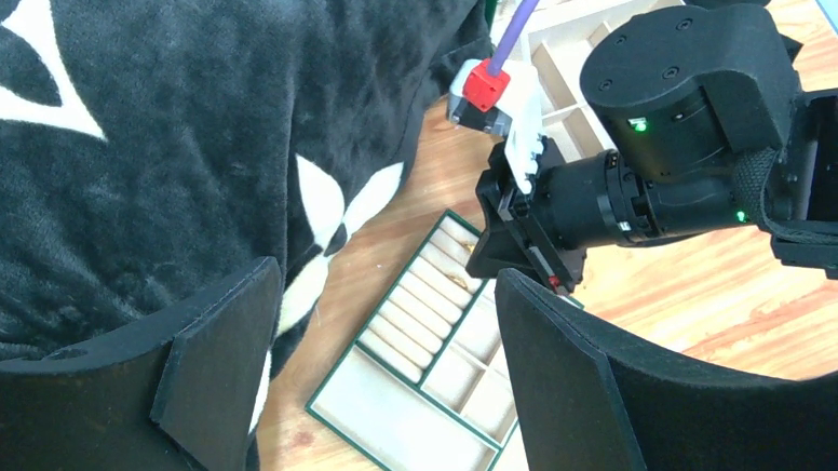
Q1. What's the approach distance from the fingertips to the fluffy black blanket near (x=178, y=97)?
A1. Around 124mm.

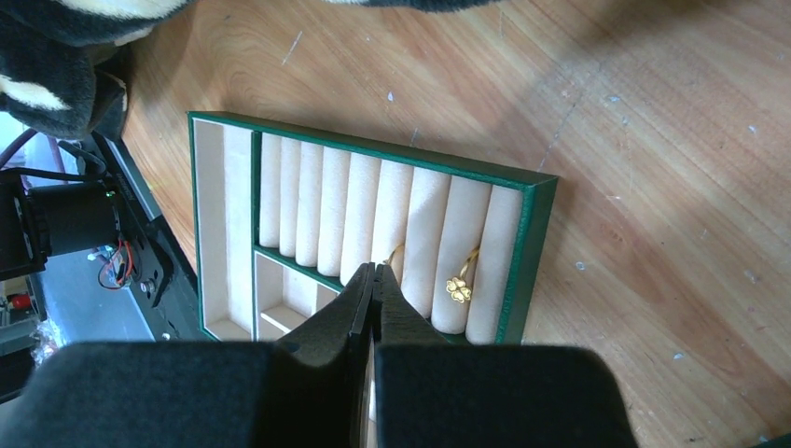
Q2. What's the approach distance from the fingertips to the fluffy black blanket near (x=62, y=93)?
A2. Around 121mm.

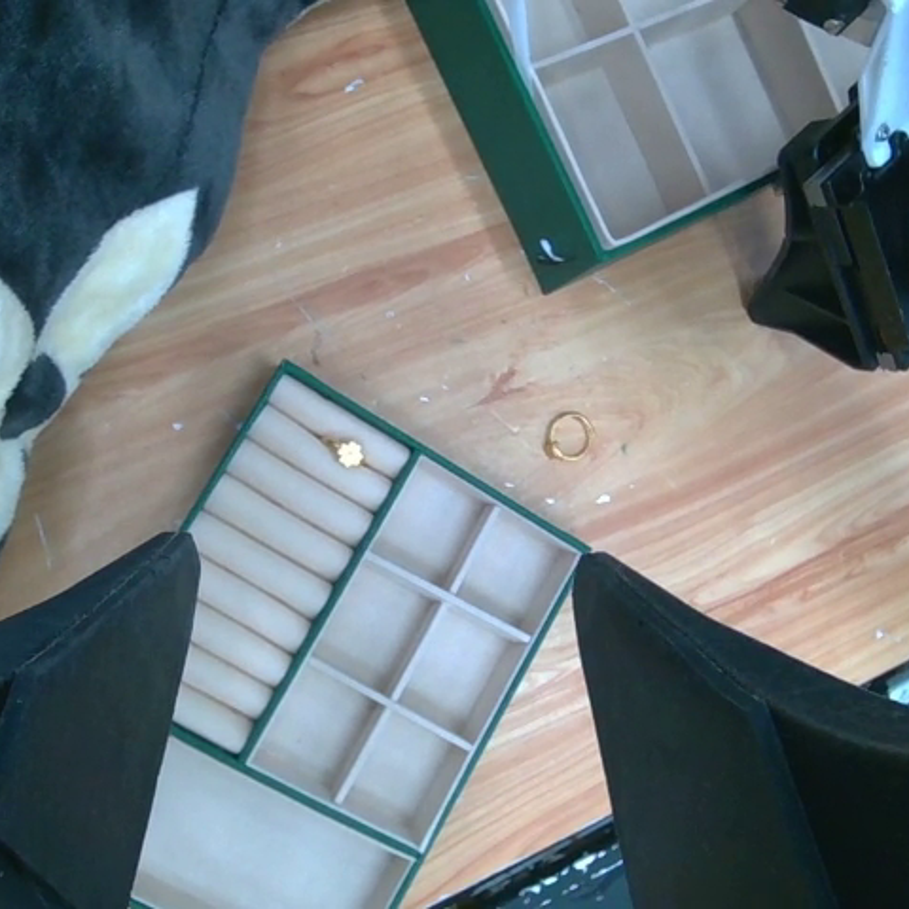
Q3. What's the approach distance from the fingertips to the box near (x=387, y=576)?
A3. Around 105mm.

